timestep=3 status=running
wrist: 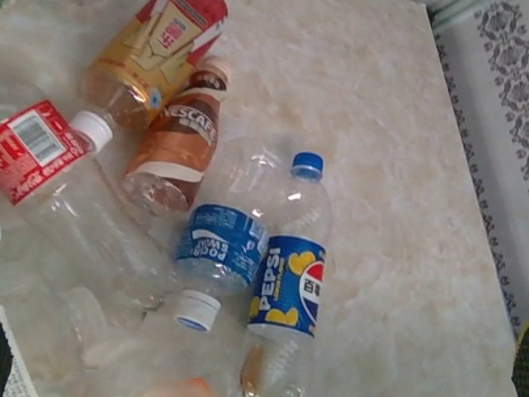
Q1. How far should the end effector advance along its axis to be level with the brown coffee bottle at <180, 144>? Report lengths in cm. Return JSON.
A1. {"result_cm": 29.0}

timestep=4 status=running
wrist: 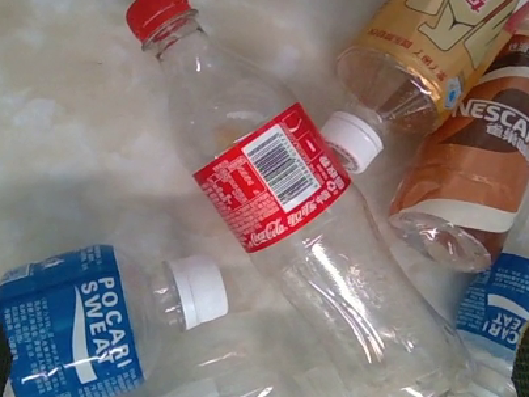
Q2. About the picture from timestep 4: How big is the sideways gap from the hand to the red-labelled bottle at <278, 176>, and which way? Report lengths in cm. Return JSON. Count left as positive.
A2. {"left_cm": -0.8}

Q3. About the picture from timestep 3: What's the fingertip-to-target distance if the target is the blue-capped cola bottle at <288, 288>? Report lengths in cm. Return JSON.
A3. {"result_cm": 33.6}

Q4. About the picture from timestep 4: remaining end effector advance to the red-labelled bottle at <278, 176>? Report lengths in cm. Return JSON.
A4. {"result_cm": 12.5}

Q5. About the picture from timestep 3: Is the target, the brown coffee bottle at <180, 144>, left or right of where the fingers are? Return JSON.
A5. {"result": "left"}

